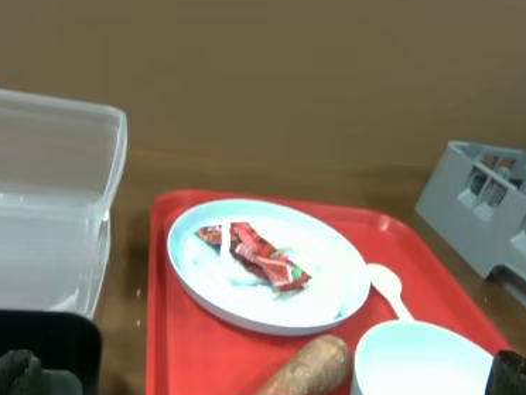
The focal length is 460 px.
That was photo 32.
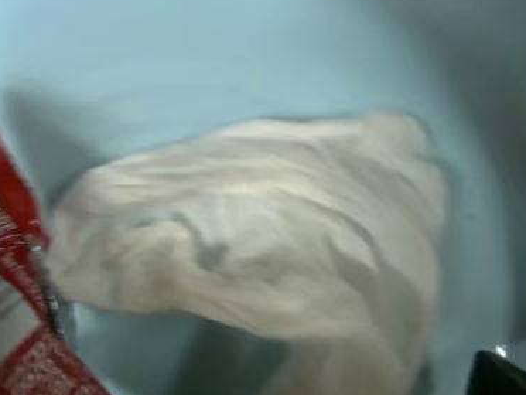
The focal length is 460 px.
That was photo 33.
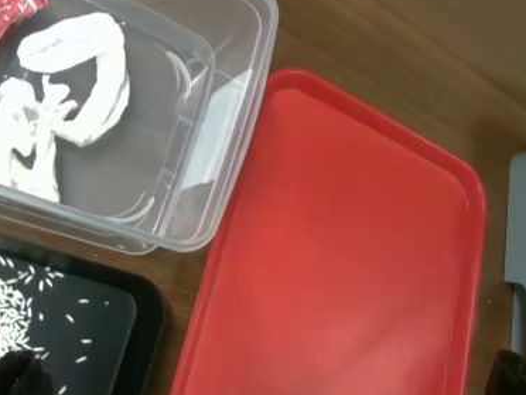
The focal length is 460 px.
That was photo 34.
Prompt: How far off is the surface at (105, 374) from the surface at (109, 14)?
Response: Approximately 25.6cm.

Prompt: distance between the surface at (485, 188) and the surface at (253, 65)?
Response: Approximately 36.3cm.

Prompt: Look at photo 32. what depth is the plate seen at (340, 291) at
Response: Approximately 40.7cm.

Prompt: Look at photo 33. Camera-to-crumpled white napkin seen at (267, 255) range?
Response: Approximately 9.5cm.

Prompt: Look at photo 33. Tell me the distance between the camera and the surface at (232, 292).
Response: Approximately 9.5cm.

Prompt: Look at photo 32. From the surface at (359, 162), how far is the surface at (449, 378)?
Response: Approximately 40.3cm.

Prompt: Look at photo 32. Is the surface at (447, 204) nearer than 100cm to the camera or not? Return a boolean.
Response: True

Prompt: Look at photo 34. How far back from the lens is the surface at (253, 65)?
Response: Approximately 29.9cm.

